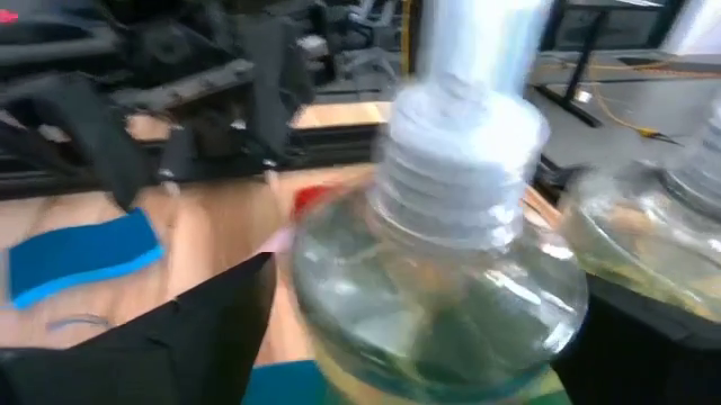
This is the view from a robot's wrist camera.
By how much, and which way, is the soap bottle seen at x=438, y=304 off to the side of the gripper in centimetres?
Right 0.4 cm.
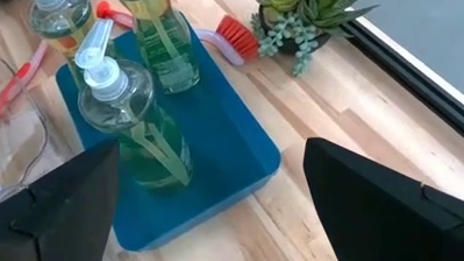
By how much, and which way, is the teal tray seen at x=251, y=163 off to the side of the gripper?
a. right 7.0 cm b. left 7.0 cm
a
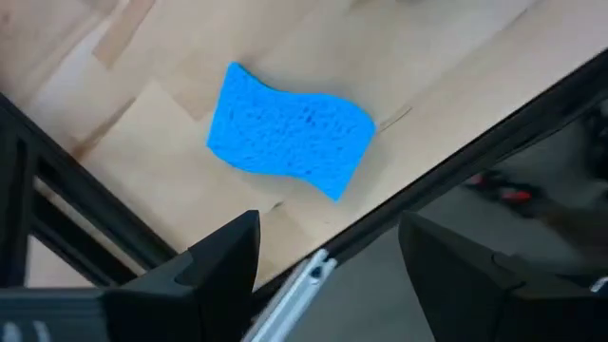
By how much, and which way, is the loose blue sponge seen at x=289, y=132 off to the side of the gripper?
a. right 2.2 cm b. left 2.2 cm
b
